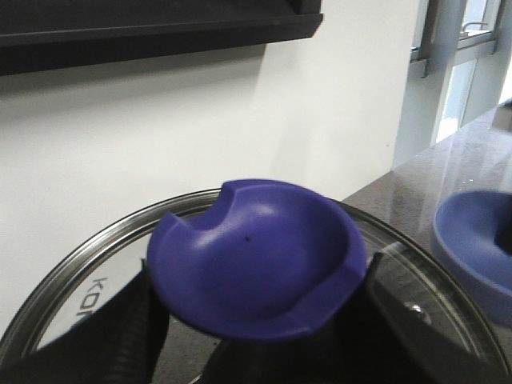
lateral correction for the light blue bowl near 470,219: Right.
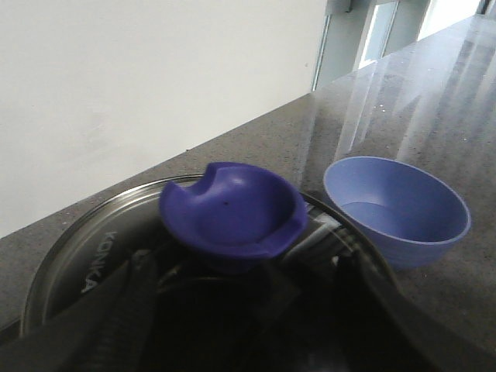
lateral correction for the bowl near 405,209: Right.
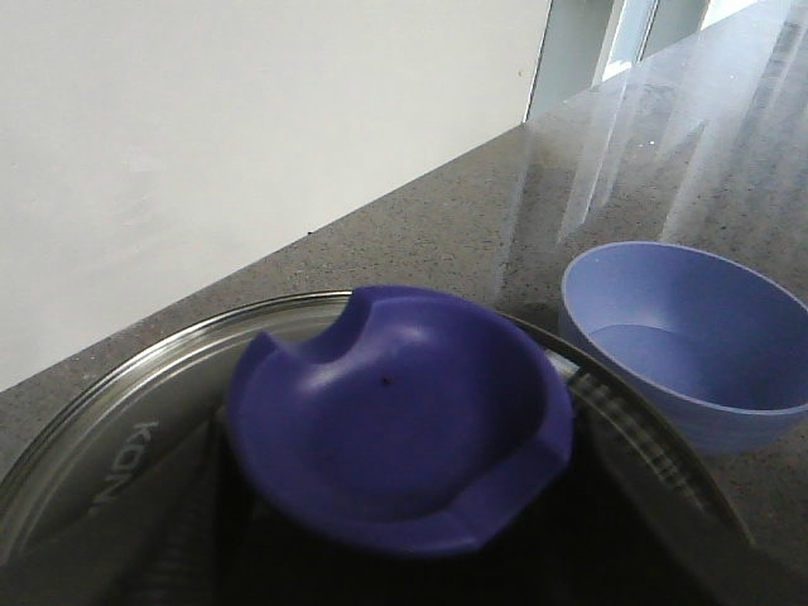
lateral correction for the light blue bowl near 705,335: Right.
